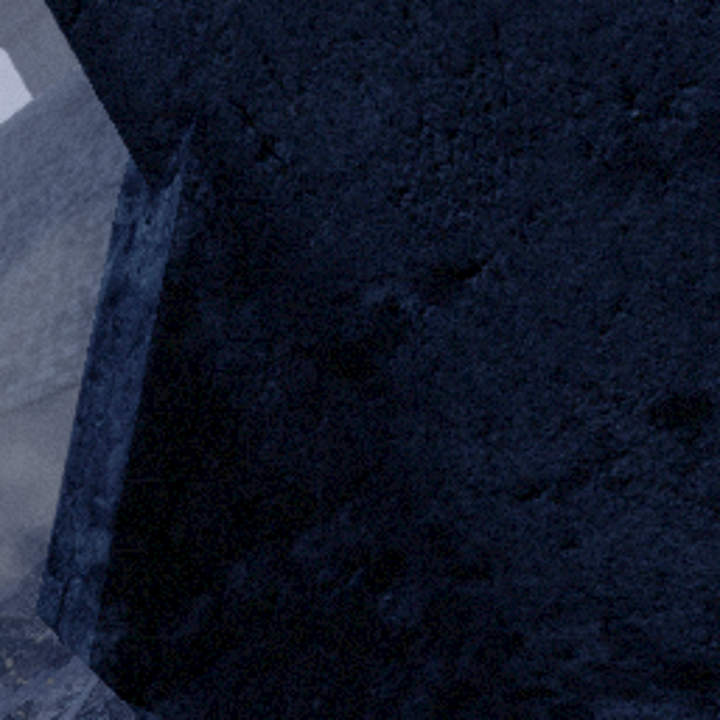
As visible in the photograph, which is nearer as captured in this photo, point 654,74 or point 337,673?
point 654,74

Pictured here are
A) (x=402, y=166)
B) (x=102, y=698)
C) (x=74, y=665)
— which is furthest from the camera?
(x=74, y=665)

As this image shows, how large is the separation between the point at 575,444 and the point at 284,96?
4.10 ft

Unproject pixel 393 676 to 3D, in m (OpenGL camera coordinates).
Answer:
(0.11, -1.05, -2.84)

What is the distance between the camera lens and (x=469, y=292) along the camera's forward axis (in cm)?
251

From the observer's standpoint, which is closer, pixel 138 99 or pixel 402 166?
pixel 402 166

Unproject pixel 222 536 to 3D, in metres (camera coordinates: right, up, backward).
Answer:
(-0.40, -0.52, -2.53)

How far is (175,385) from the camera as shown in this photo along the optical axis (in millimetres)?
2497

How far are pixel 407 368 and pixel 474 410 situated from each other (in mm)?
236

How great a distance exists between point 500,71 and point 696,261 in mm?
654

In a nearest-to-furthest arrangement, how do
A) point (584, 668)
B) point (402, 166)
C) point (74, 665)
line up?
point (402, 166) < point (584, 668) < point (74, 665)

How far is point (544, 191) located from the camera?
90.9 inches

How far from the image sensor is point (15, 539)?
1919 cm

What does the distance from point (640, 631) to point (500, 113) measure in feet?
5.31

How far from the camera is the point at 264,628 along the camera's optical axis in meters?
2.59

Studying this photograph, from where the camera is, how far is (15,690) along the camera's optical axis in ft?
42.6

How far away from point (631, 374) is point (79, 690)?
36.2 ft

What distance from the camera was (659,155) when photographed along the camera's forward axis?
2164 millimetres

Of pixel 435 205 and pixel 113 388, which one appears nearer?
pixel 435 205

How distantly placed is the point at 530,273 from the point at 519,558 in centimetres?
96

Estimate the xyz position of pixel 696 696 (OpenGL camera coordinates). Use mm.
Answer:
(1070, -1080, -2774)

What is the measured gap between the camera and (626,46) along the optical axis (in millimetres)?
2101

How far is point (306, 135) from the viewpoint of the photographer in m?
2.51
